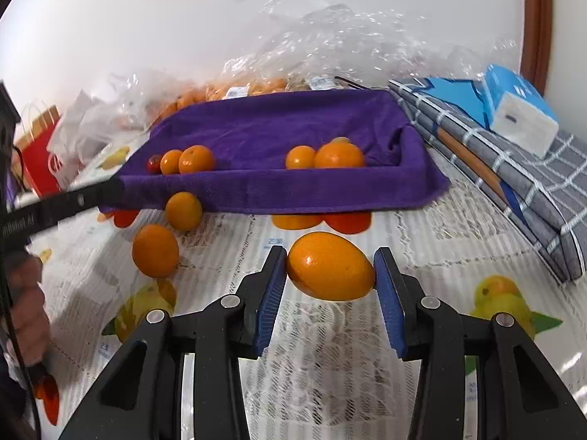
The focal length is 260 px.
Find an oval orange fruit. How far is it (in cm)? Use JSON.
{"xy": [326, 266], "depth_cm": 10.5}
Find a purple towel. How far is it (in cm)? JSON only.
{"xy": [250, 134], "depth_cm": 33.2}
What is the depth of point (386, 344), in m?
0.12
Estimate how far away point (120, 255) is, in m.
0.18
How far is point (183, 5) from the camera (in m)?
0.39
